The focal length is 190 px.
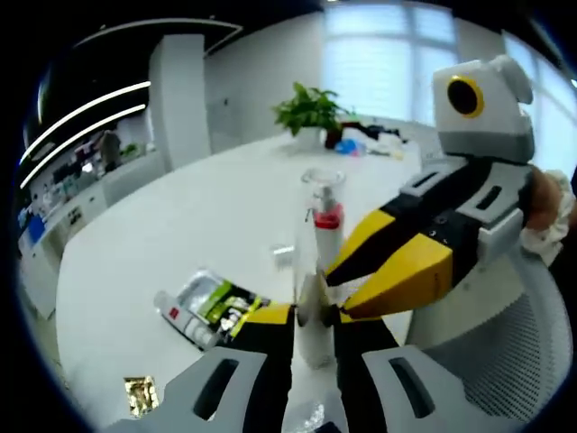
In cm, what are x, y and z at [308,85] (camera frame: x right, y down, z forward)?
(2.3, -172.9, 197.0)

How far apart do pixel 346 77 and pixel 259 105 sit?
1.312 metres

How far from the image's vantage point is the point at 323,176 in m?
0.175

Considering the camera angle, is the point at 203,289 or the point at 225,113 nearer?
the point at 203,289

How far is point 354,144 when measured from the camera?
0.836 meters

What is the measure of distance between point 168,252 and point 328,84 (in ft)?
7.871

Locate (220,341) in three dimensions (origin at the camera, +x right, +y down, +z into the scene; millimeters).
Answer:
(-105, 143, 182)

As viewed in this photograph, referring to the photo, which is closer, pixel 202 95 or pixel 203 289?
pixel 203 289

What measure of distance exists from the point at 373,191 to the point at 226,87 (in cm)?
314.1

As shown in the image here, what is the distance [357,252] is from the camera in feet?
0.317

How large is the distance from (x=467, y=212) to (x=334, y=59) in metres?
2.543

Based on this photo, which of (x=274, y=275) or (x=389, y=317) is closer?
(x=389, y=317)

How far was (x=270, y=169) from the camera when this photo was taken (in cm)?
71.8

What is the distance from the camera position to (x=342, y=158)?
822mm

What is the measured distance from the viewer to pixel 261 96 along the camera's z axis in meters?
2.270

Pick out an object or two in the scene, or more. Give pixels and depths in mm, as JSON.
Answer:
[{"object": "white table", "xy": [180, 244], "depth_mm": 346}, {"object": "red label", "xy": [174, 313], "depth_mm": 182}]

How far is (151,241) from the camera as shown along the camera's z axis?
13.82 inches

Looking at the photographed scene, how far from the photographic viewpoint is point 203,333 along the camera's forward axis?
17.5 centimetres
